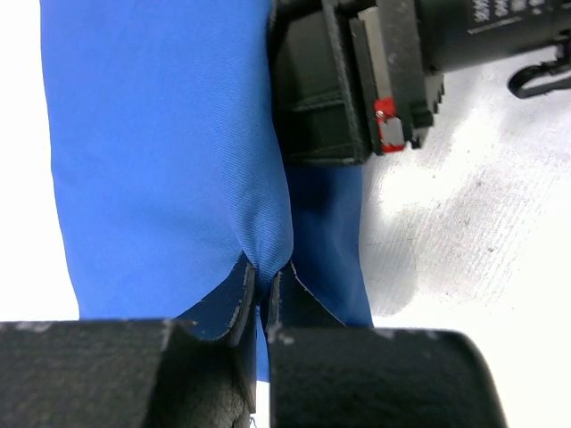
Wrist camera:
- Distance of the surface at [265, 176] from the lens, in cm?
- about 12.8 centimeters
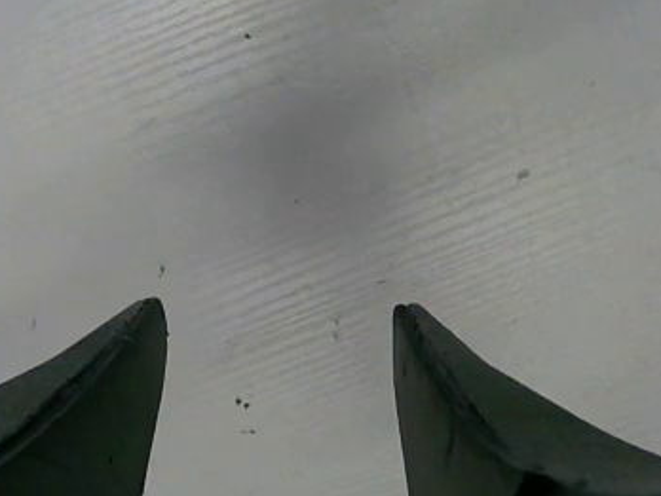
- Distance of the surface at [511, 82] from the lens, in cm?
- about 21.0 centimeters
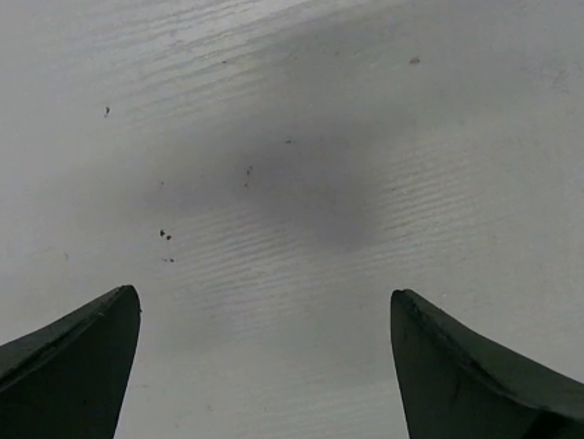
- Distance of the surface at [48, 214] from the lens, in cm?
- about 21.0 centimeters
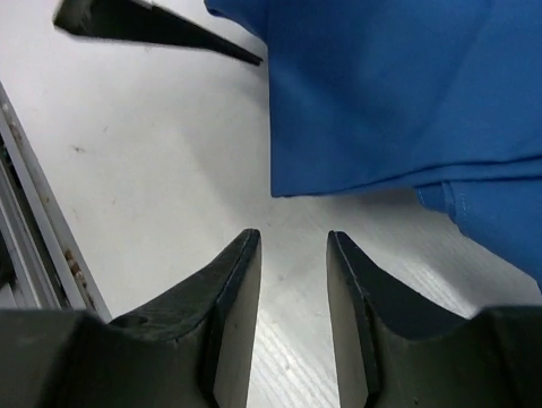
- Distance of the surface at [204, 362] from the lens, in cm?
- about 6.7 centimeters
